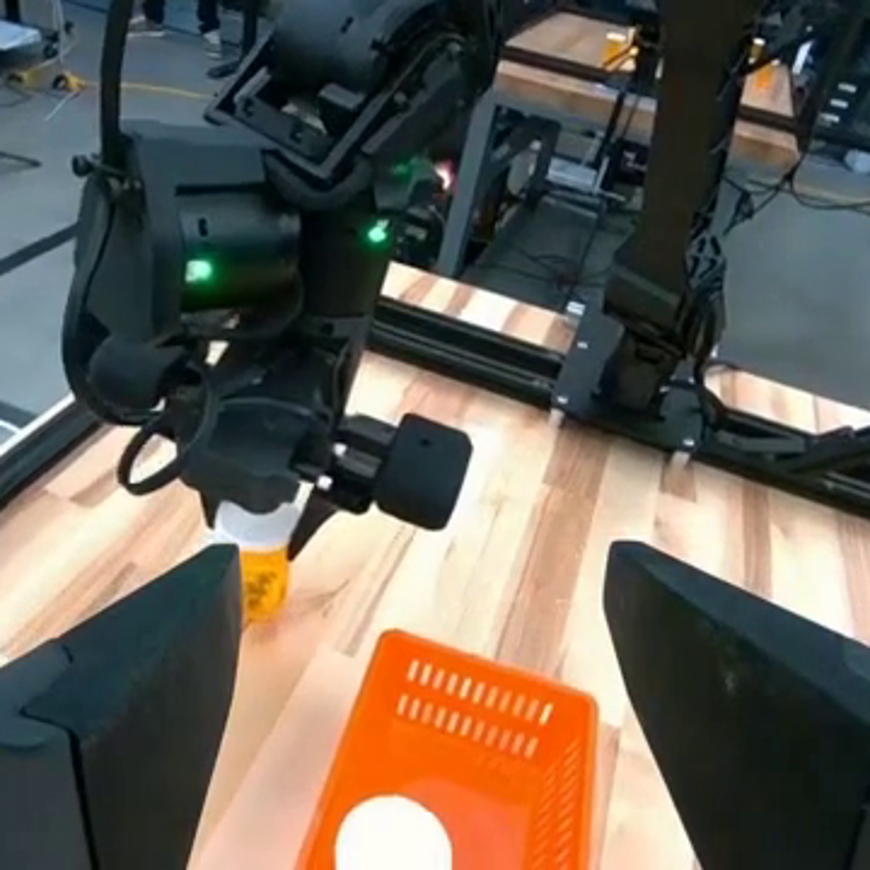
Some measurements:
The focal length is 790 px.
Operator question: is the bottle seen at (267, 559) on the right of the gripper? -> nope
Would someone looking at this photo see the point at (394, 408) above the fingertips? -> yep
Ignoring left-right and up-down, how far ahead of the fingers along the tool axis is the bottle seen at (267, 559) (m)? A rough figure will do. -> 0.28 m
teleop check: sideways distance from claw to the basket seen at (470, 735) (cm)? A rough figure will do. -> 5 cm right
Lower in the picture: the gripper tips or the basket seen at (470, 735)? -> the basket seen at (470, 735)
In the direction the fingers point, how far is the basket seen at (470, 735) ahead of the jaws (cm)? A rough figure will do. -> 24 cm
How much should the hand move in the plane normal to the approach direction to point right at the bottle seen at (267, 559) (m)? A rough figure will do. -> 0.06 m left; 0.15 m down
